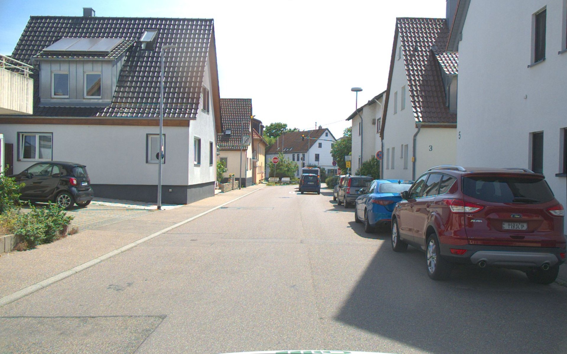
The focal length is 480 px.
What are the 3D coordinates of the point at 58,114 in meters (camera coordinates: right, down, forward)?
(-10.86, -2.68, 22.55)

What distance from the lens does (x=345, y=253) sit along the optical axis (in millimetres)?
9406

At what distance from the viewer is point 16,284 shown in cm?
649

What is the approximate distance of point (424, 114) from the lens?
2183 cm

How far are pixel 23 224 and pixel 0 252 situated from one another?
3.18ft

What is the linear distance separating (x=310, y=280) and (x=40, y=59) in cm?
2052

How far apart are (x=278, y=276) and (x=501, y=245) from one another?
10.5ft

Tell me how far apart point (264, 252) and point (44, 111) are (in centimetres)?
1753

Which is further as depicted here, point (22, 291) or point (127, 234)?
point (127, 234)

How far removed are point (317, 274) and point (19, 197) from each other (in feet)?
22.3

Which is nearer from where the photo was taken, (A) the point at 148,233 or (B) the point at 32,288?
(B) the point at 32,288

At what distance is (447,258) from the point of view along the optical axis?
698 cm

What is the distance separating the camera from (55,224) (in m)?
10.0

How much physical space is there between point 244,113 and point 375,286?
159 ft

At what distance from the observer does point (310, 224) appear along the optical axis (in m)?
15.0

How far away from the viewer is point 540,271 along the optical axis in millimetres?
7168

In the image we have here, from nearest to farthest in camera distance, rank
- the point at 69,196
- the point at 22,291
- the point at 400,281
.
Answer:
the point at 22,291 → the point at 400,281 → the point at 69,196

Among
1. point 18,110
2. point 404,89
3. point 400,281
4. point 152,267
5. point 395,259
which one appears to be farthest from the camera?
point 404,89

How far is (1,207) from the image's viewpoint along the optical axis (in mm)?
9944

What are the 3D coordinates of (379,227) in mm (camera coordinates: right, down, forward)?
(2411, 1349, 12651)

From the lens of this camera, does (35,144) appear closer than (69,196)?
No

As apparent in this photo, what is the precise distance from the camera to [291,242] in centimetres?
1078

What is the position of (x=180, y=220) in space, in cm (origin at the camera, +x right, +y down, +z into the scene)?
(-353, 146, 1569)
